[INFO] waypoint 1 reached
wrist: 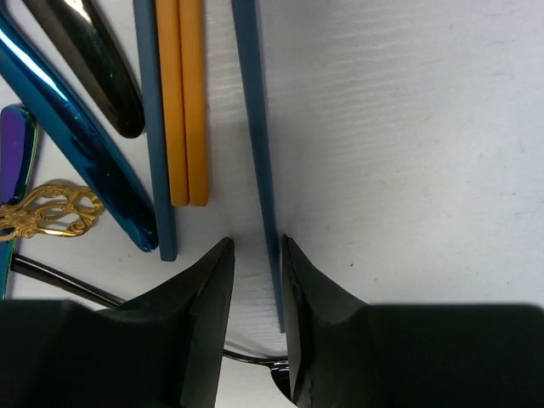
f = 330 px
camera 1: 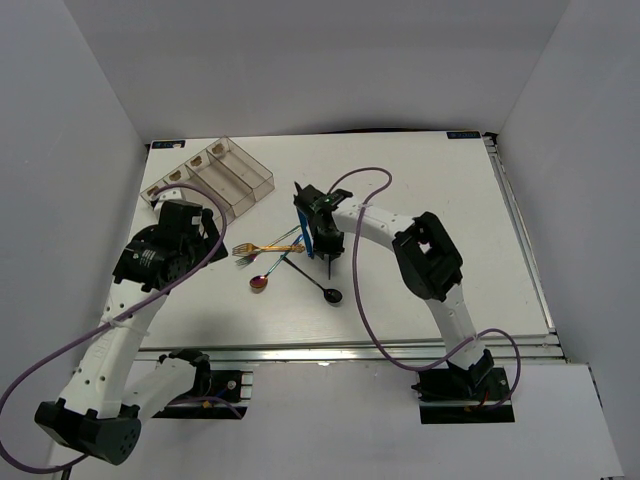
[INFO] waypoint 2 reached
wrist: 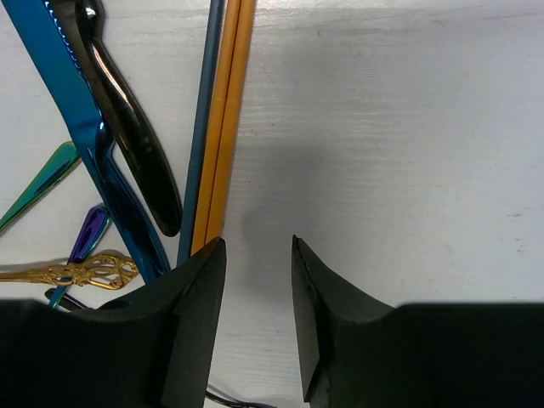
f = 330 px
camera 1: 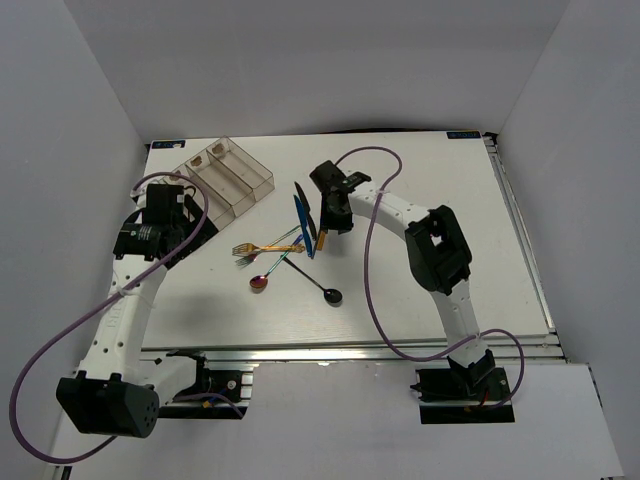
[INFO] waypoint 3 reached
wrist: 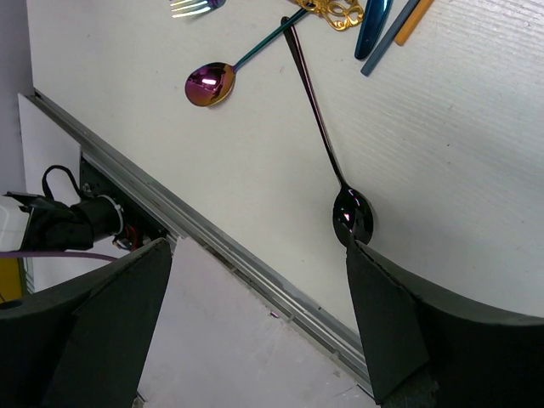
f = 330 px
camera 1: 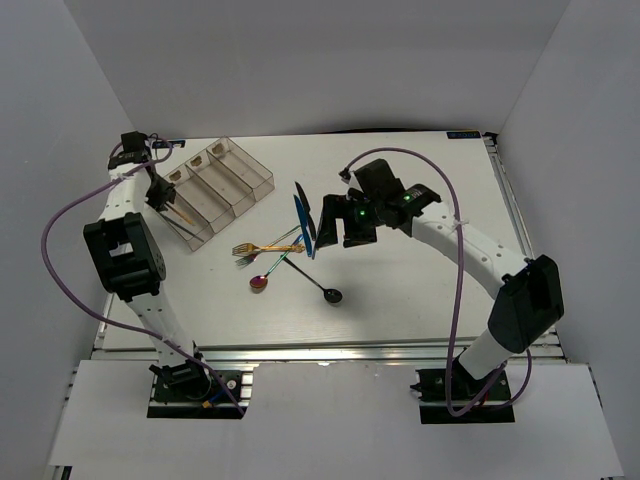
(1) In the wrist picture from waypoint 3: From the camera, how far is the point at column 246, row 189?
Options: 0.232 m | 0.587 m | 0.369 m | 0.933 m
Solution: 0.369 m
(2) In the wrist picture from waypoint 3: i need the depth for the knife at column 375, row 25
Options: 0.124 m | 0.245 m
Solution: 0.245 m
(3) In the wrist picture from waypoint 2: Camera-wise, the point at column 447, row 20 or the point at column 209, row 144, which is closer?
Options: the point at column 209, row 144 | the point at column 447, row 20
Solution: the point at column 447, row 20
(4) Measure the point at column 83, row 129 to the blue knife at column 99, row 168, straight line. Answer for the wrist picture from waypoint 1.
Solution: 0.015 m
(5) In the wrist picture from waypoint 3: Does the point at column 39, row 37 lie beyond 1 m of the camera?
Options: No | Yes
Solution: No
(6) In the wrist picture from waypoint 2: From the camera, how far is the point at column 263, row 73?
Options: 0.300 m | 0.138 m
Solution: 0.138 m
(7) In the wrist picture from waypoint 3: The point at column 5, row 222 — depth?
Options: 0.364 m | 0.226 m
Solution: 0.364 m
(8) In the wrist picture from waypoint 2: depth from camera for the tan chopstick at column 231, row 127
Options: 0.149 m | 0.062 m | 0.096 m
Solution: 0.149 m
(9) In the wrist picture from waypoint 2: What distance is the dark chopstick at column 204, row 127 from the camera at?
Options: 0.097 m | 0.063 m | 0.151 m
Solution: 0.151 m
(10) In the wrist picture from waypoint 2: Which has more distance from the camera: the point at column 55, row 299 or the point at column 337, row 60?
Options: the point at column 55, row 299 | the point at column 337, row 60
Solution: the point at column 55, row 299
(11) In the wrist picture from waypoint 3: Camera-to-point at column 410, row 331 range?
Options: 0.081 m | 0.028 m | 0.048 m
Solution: 0.081 m
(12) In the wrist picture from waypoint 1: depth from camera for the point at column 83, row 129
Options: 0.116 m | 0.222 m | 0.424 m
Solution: 0.116 m
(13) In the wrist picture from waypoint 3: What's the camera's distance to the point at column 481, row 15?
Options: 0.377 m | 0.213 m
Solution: 0.213 m
